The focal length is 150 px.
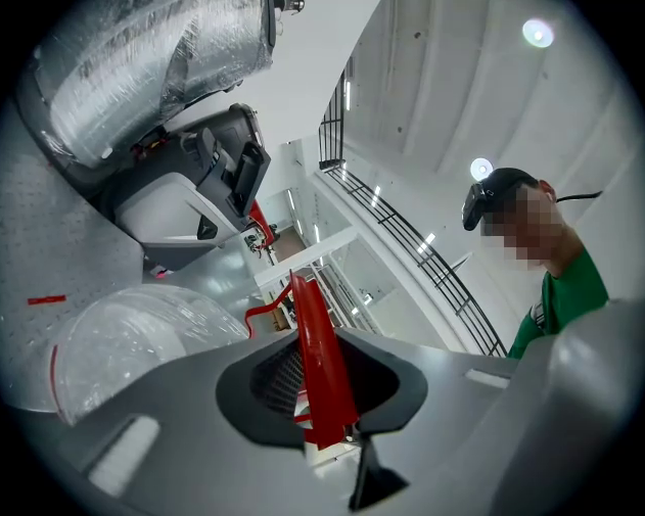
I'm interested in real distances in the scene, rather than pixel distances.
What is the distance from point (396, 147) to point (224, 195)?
6.429 m

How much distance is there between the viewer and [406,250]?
3.250 m

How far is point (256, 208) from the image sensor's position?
5.292 feet

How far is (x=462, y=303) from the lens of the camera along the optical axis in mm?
2443

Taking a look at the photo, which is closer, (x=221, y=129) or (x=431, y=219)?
(x=221, y=129)

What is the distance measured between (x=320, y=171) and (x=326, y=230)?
222.9 centimetres

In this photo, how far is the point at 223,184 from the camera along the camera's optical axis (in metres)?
0.533

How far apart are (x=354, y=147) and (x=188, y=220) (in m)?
7.650

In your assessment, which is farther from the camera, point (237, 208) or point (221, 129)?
point (221, 129)

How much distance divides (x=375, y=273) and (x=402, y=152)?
4506 millimetres

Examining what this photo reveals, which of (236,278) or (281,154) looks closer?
(236,278)

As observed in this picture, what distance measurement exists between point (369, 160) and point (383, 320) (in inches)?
252.80

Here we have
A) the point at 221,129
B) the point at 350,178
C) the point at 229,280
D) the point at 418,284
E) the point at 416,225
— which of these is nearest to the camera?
the point at 221,129

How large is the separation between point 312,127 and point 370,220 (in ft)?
6.812

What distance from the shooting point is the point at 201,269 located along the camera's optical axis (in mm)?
1240

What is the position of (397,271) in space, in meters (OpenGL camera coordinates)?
(1.380, -0.246, -2.692)

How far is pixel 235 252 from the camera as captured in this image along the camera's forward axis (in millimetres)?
2533

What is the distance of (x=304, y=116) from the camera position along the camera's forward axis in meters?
1.653

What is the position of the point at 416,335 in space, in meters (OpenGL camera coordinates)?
(2.448, -2.022, -3.416)

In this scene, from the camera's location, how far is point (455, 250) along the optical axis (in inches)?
177.49

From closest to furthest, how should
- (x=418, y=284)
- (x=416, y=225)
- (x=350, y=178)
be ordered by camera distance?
(x=418, y=284)
(x=350, y=178)
(x=416, y=225)

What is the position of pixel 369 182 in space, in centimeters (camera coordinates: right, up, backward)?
(226.9, 365.2, -684.7)

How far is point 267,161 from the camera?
0.598 meters
